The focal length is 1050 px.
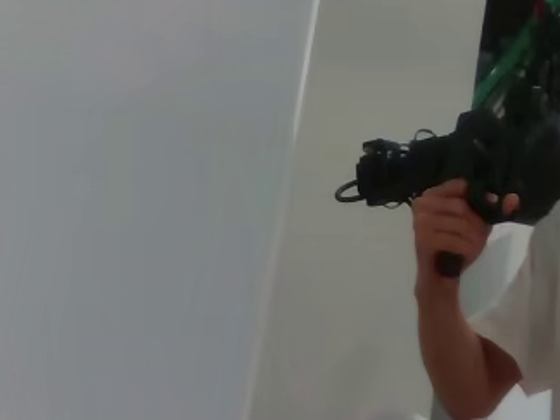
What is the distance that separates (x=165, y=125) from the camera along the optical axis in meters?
0.821

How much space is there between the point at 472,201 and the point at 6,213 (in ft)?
1.334

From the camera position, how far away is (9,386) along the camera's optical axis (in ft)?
2.558

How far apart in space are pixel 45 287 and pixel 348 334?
0.948 metres

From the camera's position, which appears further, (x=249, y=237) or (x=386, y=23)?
(x=386, y=23)

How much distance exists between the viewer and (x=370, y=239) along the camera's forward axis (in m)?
1.726

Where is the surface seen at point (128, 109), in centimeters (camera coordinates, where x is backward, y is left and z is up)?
(-82.1, 11.8, 7.8)

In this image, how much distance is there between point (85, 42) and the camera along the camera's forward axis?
0.828 metres

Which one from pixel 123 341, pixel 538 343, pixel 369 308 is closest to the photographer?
pixel 123 341

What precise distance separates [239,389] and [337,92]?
106.5 centimetres

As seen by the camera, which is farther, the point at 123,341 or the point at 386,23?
the point at 386,23

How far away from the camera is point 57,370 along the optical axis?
2.574 ft

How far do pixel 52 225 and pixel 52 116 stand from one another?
3.36 inches

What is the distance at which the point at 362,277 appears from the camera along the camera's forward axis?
5.609 feet

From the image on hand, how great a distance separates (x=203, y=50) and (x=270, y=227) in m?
0.151

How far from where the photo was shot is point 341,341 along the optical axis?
5.518 ft

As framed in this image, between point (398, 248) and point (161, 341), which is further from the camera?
point (398, 248)

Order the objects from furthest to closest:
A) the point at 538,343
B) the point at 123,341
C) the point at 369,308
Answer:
the point at 369,308, the point at 538,343, the point at 123,341

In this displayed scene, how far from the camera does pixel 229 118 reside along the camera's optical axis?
0.826 m

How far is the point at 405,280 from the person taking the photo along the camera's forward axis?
1.711 metres

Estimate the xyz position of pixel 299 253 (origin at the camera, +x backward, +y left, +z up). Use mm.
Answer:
(-1718, -32, -71)

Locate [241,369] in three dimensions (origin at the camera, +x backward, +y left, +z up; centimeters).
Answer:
(-79.7, 2.9, -12.1)

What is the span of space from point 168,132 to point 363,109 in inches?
39.42
